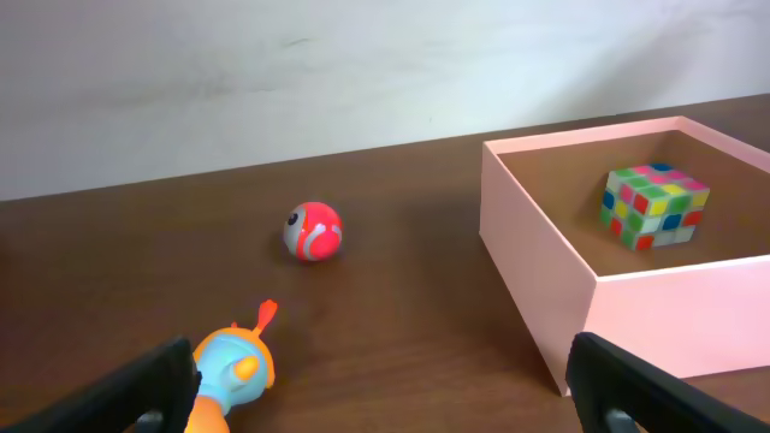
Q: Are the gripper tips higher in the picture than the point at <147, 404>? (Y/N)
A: Y
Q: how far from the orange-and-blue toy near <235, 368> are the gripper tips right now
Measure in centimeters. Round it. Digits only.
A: 19
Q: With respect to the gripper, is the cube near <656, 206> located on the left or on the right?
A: right
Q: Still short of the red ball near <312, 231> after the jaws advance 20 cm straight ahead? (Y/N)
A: Y
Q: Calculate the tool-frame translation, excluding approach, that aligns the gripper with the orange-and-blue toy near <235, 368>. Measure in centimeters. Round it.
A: left by 10 and down by 12
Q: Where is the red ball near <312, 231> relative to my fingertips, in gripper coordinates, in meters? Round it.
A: left by 0.07, down by 0.10 and forward by 0.26
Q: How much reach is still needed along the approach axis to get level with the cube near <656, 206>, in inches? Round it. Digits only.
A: 9
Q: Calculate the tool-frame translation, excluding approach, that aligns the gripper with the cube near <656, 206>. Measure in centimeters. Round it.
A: right by 23 and down by 7
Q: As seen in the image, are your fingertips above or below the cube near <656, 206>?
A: below
